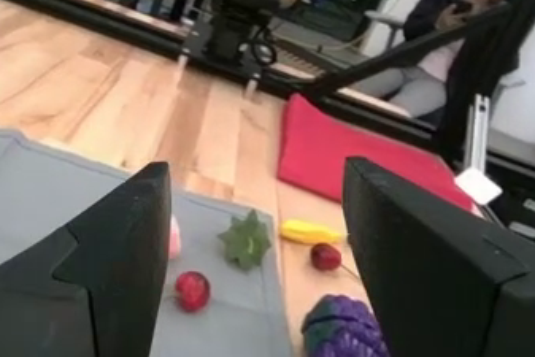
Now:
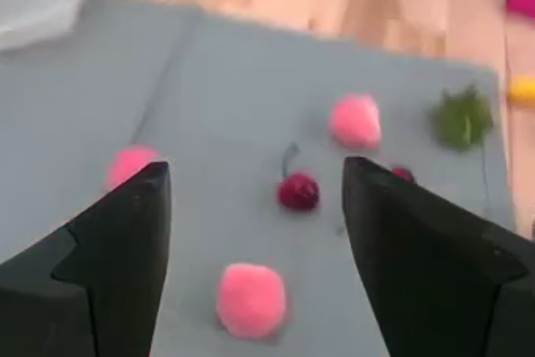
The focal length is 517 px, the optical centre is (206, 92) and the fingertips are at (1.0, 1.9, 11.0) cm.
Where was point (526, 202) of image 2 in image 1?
[295, 310]
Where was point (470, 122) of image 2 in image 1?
[253, 241]
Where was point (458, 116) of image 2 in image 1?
[243, 237]
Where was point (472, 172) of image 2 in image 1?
[254, 284]
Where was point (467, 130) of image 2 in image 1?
[250, 247]
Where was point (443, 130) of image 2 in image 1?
[231, 250]
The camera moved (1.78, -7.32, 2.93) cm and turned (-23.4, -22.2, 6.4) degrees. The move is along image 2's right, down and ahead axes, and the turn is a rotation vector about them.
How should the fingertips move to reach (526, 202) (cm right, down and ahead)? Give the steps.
Same point in image 1: (295, 310)
Lens distortion: small
With the camera's turn undone = (295, 310) rotated by (23.4, 22.2, -6.4) degrees = (527, 77)
Disparity in y = 77 - 202 = -125 px
Pixels from centre = 77 - 92 = -15 px
Depth = (focal length * move down - pixels from centre * move ahead) / disparity = (517 * (-7.32) - (-15) * 2.93) / (-125) = (-3784.44 - (-43.95)) / (-125) = -3740.49 / (-125) = 29.9 cm
Right of the camera ≈ 18.7 cm
Down from the camera ≈ 6.4 cm
From the fingertips = (right, down, depth) - fingertips = (18.7, 6.4, 29.9) - (1.0, 1.9, 11.0) = (17.7, 4.5, 18.9) cm
Would closing now pinch that exact spot? no
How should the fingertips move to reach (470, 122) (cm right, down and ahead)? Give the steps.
Same point in image 1: (253, 241)
Lens distortion: small
With the camera's turn undone = (253, 241) rotated by (23.4, 22.2, -6.4) degrees = (477, 9)
Disparity in y = 9 - 122 = -113 px
Pixels from centre = 9 - 92 = -83 px
Depth = (focal length * move down - pixels from centre * move ahead) / disparity = (517 * (-7.32) - (-83) * 2.93) / (-113) = (-3784.44 - (-243.19)) / (-113) = -3541.25 / (-113) = 31.3 cm
Right of the camera = (x - centre x) * depth / focal length = (470 - 206) * 31.3 / 517 = 16.0 cm
Down from the camera = (y - centre y) * depth / focal length = (122 - 92) * 31.3 / 517 = 1.8 cm
From the fingertips = (right, down, depth) - fingertips = (16.0, 1.8, 31.3) - (1.0, 1.9, 11.0) = (15.0, -0.1, 20.3) cm
Would closing now pinch that exact spot? no
